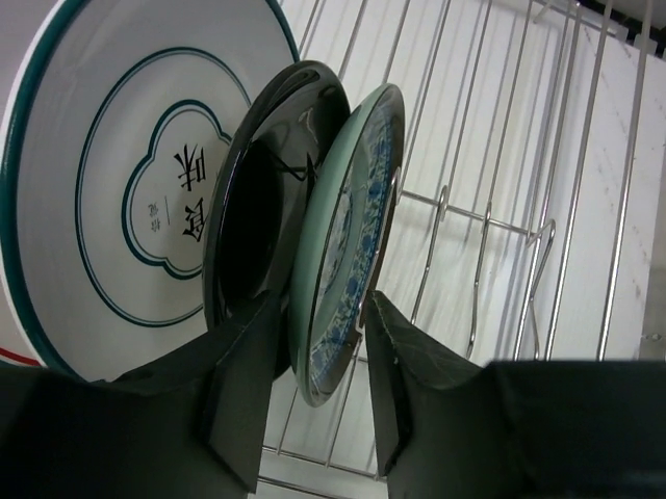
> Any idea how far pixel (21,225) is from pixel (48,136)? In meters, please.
Roughly 0.024 metres.
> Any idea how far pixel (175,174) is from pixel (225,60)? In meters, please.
Roughly 0.055 metres.
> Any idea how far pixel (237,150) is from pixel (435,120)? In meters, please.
Roughly 0.212 metres.
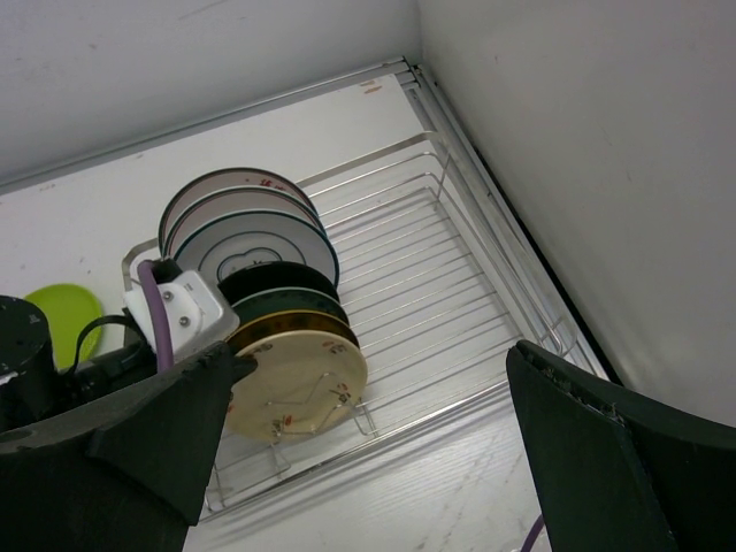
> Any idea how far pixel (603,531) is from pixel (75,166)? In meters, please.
Roughly 0.877 metres.
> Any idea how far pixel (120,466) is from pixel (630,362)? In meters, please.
Roughly 0.528 metres.
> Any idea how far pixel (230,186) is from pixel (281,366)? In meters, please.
Roughly 0.184 metres.
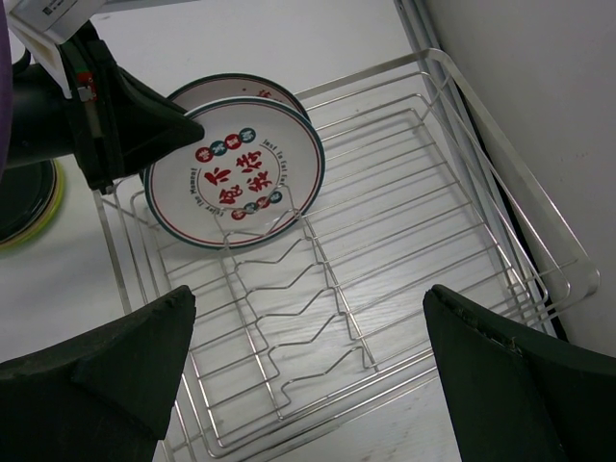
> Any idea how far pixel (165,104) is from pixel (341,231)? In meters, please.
Roughly 0.244 metres.
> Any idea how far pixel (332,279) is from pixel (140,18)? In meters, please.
Roughly 0.488 metres.
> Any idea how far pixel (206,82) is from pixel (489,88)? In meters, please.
Roughly 0.387 metres.
